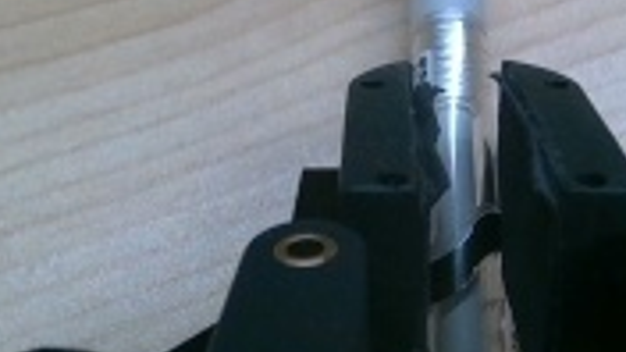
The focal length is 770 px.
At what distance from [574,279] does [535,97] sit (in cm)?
2.4

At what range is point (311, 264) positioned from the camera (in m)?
0.070

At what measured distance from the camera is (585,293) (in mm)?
75

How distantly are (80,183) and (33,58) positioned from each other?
1.05 inches

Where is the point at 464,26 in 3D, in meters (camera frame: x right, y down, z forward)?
(0.022, -0.022, 0.110)

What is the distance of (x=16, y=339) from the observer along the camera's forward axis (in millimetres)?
117

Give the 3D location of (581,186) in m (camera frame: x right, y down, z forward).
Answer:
(0.026, 0.001, 0.072)

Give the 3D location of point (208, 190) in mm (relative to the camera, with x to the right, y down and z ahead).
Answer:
(-16, 2, 124)

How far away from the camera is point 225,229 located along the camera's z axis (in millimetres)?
121

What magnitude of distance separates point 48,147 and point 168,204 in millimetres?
23

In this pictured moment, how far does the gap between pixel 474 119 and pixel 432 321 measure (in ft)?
0.088

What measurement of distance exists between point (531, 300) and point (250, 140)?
59 millimetres

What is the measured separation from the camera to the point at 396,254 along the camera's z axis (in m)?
0.078

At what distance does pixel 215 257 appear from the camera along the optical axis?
0.391 ft

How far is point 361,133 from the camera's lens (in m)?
0.086

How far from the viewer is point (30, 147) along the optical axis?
0.130 meters

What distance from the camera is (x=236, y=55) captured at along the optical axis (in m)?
0.134
